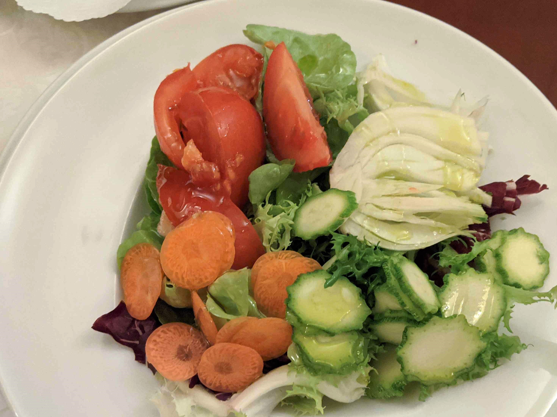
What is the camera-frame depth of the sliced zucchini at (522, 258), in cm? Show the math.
Edge pixels: (522, 227), (522, 288)
Physical size across the line of sight ~ 3.1 cm
Size in pixels = 288 - 227 = 61 px
Focal length ~ 620 px
Depth = focal length * physical size / size in pixels = 620 * 3.1 / 61 = 31.5 cm
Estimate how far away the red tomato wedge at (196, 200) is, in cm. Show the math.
Edge pixels: (156, 174), (264, 252)
Physical size across the line of sight ~ 7.1 cm
Size in pixels = sqrt((264 - 156)**2 + (252 - 174)**2) = 133 px
Depth = focal length * physical size / size in pixels = 620 * 7.1 / 133 = 33.1 cm
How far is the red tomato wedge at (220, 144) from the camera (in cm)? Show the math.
Edge pixels: (173, 110), (247, 199)
Physical size across the line of sight ~ 6.2 cm
Size in pixels = sqrt((247 - 173)**2 + (199 - 110)**2) = 116 px
Depth = focal length * physical size / size in pixels = 620 * 6.2 / 116 = 33.1 cm
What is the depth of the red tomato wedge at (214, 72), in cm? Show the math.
Edge pixels: (161, 148), (260, 53)
Physical size across the line of sight ~ 7.8 cm
Size in pixels = sqrt((260 - 161)**2 + (148 - 53)**2) = 137 px
Depth = focal length * physical size / size in pixels = 620 * 7.8 / 137 = 35.3 cm
